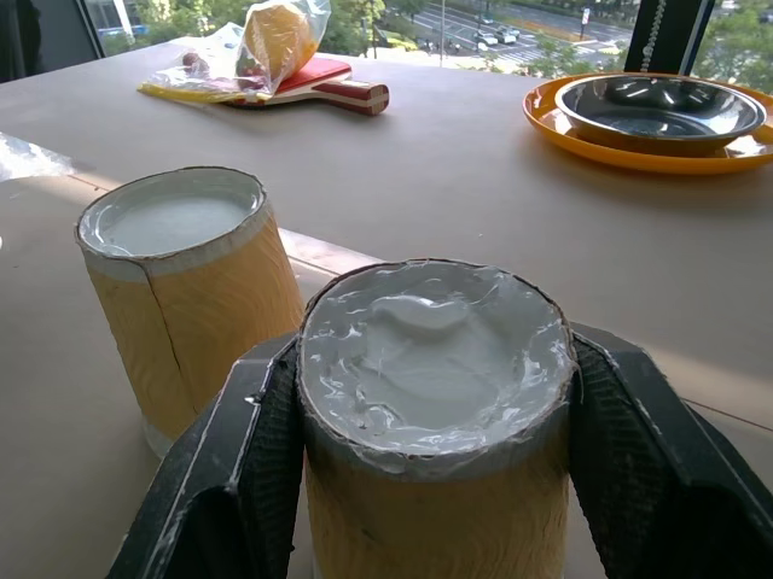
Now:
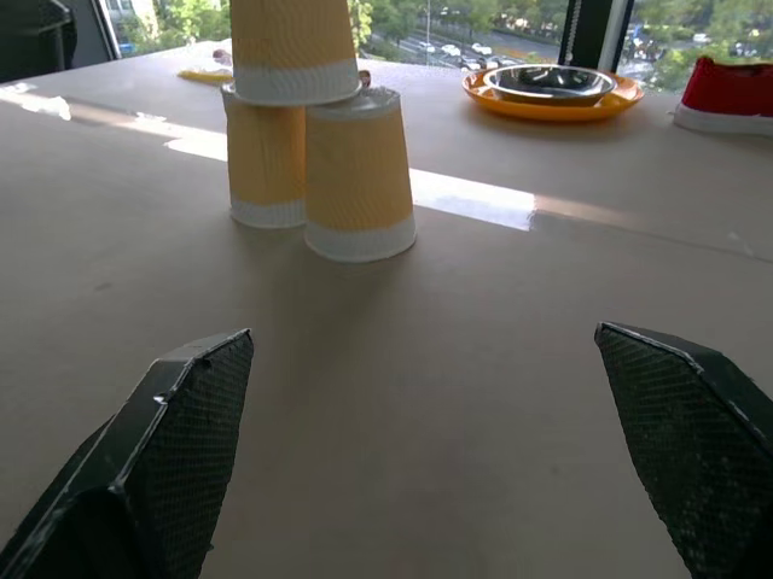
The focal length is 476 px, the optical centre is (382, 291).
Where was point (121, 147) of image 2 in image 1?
[24, 232]
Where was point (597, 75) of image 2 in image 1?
[730, 94]
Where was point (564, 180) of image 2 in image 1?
[739, 318]
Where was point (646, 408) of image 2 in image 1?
on the gripper
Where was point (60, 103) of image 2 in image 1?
out of view
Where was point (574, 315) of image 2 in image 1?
out of view
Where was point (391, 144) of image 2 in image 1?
hidden
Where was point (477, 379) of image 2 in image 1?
out of view
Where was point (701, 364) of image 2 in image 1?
on the gripper
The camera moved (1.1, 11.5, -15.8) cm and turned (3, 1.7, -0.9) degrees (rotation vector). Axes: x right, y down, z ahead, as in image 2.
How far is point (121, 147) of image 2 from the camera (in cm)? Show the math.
In image 1: (24, 232)
Lens distortion: small
With the camera's turn undone = (24, 232) rotated by (-3, -1.7, 0.9) degrees = (4, 250)
Shift in x = 4 - 121 = -117 px
Pixels from centre = 4 - 382 = -378 px
Depth = (focal length × move right - pixels from centre × move ahead) / shift = (476 × 1.1 - (-378) × (-15.8)) / (-117) = (523.6 - 5972.4) / (-117) = -5448.8 / (-117) = 46.6 cm
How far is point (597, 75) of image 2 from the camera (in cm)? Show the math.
In image 1: (730, 94)
Lens distortion: small
With the camera's turn undone = (730, 94) rotated by (-3, -1.7, 0.9) degrees = (705, 131)
Shift in x = 705 - 597 = 108 px
Pixels from centre = 705 - 382 = 323 px
Depth = (focal length × move right - pixels from centre × move ahead) / shift = (476 × 1.1 - 323 × (-15.8)) / 108 = (523.6 - (-5103.4)) / 108 = 5627 / 108 = 52.1 cm
